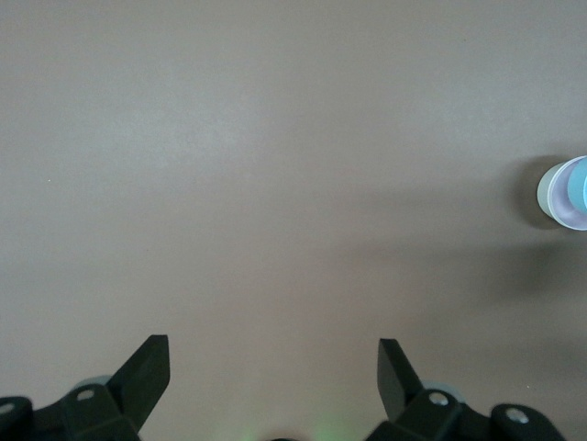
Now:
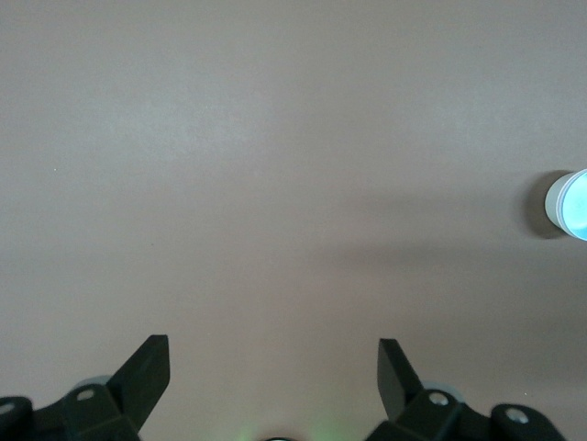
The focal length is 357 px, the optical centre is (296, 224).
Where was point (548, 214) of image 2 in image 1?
[540, 205]
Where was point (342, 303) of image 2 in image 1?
[338, 302]
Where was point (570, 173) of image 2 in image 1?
[561, 162]
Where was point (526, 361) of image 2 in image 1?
[525, 353]
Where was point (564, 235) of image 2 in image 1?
[556, 225]
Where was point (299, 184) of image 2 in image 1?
[289, 184]
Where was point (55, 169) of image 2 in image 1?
[49, 180]
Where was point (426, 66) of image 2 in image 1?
[411, 62]
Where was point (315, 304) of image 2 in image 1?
[311, 303]
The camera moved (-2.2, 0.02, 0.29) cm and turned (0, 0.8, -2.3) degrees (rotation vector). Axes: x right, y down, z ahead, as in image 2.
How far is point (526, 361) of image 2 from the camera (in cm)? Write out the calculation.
In image 1: (525, 353)
Lens distortion: small
Without the rotation = (525, 353) rotated by (0, -0.8, 2.3) degrees = (513, 361)
Disparity in x = 513 - 526 = -13 px
Pixels from centre = 513 - 296 = 217 px
Depth = (focal length * move right - pixels from centre * move ahead) / disparity = (357 * (-2.2) - 217 * 0.29) / (-13) = (-785.4 - 62.93) / (-13) = -848.33 / (-13) = 65.3 cm
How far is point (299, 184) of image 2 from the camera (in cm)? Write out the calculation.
In image 1: (289, 184)
Lens distortion: small
Without the rotation = (289, 184) rotated by (0, -0.8, 2.3) degrees = (286, 184)
Disparity in x = 286 - 299 = -13 px
Pixels from centre = 286 - 296 = -10 px
Depth = (focal length * move right - pixels from centre * move ahead) / disparity = (357 * (-2.2) - (-10) * 0.29) / (-13) = (-785.4 - (-2.9)) / (-13) = -782.5 / (-13) = 60.2 cm
